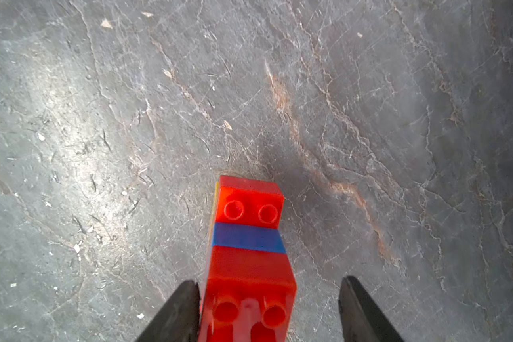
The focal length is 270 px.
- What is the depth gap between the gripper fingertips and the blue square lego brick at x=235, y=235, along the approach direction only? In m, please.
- approx. 0.023 m
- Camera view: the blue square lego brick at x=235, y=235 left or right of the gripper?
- left
